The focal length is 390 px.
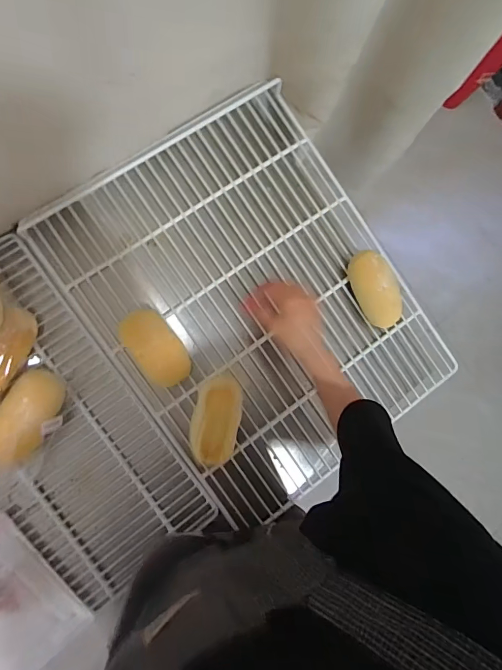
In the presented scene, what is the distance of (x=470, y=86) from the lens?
4.869ft

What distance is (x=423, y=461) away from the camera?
178.0cm

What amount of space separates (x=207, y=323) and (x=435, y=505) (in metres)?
0.408

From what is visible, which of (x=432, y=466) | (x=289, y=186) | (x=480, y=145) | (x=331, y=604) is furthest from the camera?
(x=432, y=466)

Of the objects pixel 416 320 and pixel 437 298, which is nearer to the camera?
pixel 416 320

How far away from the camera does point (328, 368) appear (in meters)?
0.503

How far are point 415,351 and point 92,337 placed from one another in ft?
1.757

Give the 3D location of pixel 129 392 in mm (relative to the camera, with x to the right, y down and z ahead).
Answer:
(-186, 88, 600)

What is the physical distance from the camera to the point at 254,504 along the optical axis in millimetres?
609

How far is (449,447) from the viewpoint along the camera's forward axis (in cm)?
171.6

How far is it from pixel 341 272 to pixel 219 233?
0.216m

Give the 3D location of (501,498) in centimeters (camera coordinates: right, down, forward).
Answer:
(103.4, 67.5, 161.8)

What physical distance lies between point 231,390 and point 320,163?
1.372 feet

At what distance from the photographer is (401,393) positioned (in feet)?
2.198

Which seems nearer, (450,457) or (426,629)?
(426,629)

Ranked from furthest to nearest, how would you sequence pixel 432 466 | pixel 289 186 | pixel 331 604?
pixel 432 466
pixel 289 186
pixel 331 604

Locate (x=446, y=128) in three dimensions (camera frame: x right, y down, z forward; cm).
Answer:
(80.6, -85.0, 161.0)

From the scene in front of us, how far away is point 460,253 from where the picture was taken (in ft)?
5.228

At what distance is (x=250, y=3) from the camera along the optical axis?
1.552 feet

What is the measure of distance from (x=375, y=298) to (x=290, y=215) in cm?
20.0

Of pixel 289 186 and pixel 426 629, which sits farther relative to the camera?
pixel 289 186

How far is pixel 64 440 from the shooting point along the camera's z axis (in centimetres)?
57.8

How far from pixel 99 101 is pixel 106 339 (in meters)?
0.327
